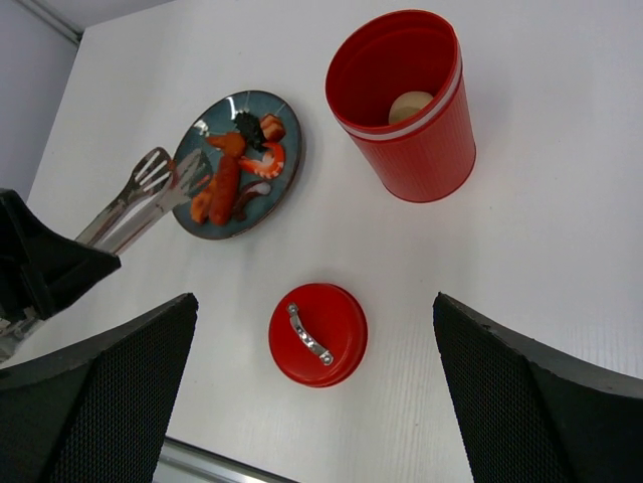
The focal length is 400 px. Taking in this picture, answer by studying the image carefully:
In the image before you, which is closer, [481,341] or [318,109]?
[481,341]

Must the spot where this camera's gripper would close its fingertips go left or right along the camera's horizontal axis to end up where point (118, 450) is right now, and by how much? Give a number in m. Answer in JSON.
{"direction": "left", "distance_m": 0.045}

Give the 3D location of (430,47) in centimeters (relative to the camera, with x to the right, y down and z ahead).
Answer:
(9.2, -16.6, 32.9)

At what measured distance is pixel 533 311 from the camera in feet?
1.140

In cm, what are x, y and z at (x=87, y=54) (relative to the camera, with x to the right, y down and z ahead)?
(-48.1, -39.1, 80.1)

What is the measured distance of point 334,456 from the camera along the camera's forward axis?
1.266ft

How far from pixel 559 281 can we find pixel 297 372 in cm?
26.0

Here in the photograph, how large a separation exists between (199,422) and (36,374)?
0.436 metres

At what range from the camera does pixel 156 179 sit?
1.291 feet

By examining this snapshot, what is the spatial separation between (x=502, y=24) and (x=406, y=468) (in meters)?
0.472

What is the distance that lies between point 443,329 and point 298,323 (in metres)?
0.275

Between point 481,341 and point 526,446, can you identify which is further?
point 481,341

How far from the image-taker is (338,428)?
0.392m

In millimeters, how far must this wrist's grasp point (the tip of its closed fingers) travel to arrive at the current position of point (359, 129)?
189

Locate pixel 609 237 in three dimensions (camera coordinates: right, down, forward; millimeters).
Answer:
(250, -6, 338)

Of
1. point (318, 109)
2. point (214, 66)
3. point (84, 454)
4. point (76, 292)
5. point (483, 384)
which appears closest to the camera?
point (84, 454)

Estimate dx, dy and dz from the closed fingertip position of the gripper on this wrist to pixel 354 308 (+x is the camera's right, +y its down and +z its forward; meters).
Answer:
(0.037, 0.045, 0.255)

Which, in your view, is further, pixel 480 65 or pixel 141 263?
pixel 141 263

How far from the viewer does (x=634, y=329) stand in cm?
31.4

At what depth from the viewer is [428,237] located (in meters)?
0.405

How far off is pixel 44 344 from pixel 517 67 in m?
0.752

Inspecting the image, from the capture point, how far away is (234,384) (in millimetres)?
454

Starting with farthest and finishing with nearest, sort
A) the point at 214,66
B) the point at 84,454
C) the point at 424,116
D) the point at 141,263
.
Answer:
the point at 214,66
the point at 141,263
the point at 424,116
the point at 84,454

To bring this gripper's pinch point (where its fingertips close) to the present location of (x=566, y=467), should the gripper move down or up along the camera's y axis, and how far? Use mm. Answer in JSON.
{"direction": "down", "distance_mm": 20}

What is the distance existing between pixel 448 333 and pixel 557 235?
0.284 meters

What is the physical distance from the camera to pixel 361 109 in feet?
1.214

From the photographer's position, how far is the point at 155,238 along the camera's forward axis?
572 mm
